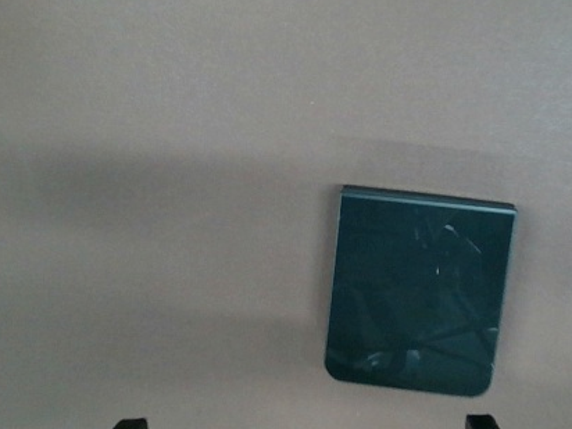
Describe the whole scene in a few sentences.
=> A dark, glossy, nearly square object with two rounded corners lies on a plain greyish-brown surface. Soft shadows fall across the surface, and two small black tips, probably the gripper's, show at the bottom edge of the view.
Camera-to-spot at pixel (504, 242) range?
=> 20.5 cm.
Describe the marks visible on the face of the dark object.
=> Its glossy face has faint pale streaks and smudges that look like reflections or scuffs.
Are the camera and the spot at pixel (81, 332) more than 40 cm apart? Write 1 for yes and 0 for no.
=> 0
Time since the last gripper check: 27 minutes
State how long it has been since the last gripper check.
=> It has been 27 minutes since the last gripper check.
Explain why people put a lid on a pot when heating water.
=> A lid traps heat and steam, so the water boils sooner.
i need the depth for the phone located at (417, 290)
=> 21.3 cm.
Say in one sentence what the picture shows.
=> The picture shows a dark, shiny, flat object resting on a plain greyish-brown surface, seen from a camera near a gripper.
